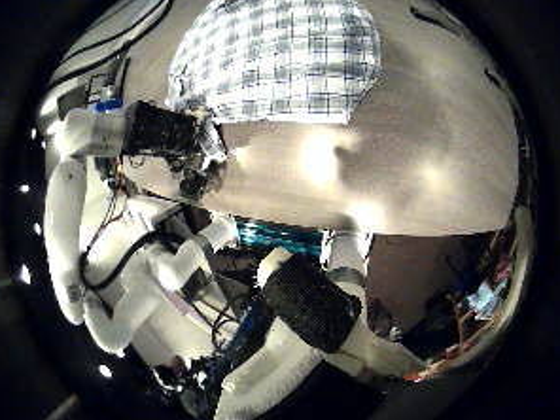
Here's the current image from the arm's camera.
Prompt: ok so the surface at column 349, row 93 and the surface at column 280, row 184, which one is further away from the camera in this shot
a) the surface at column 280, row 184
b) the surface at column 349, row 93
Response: a

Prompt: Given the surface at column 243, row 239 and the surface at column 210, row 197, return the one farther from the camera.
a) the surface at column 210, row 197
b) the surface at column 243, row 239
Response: b

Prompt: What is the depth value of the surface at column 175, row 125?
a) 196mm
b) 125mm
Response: a

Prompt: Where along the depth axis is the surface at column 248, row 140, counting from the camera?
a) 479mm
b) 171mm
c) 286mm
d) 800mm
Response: c

